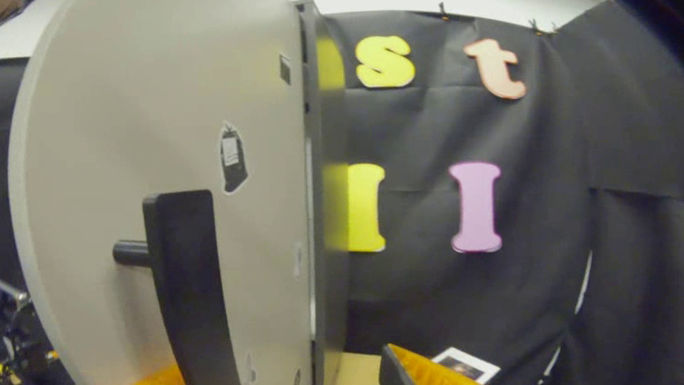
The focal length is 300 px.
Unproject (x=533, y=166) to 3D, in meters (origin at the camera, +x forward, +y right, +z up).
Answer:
(0.707, 0.551, 0.111)

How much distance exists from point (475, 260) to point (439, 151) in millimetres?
346

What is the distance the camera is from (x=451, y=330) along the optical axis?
2.359 feet

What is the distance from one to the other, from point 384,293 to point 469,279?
0.248m

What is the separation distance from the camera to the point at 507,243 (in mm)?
710

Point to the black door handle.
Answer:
(195, 317)

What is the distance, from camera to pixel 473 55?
29.99 inches

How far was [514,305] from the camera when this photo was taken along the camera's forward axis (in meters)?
0.689

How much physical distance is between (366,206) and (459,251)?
0.955 ft

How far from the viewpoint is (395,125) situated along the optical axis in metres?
0.796

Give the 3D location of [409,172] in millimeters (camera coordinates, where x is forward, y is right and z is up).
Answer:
(780, 183, 67)

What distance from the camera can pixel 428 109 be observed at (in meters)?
0.783

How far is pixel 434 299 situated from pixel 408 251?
172 millimetres

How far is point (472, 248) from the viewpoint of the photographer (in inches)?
28.70

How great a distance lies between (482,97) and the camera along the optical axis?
75.2 centimetres
